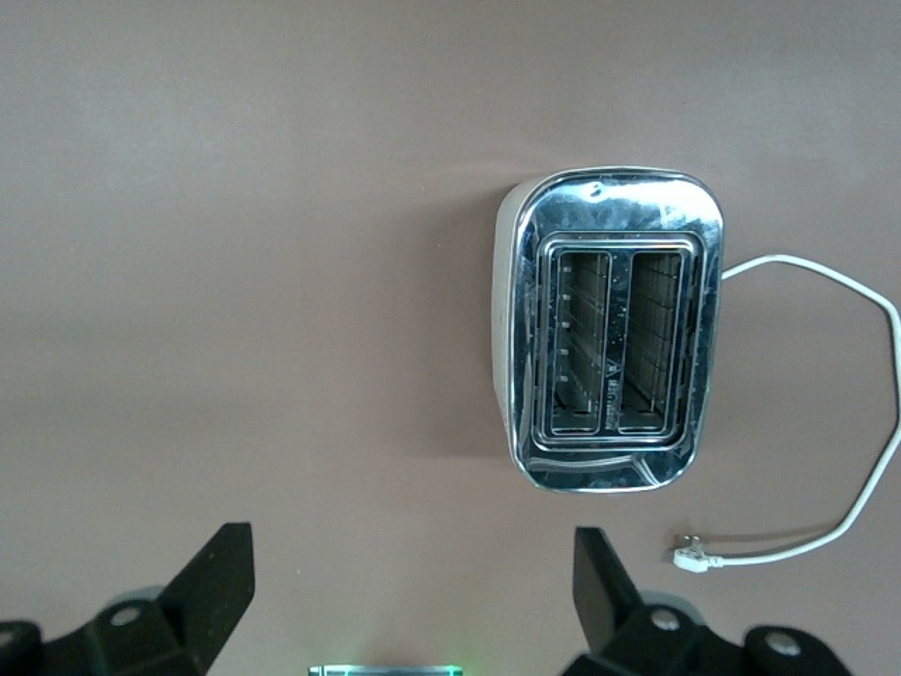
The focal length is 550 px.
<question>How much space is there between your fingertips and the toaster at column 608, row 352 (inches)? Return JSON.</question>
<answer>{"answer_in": 11.0}</answer>
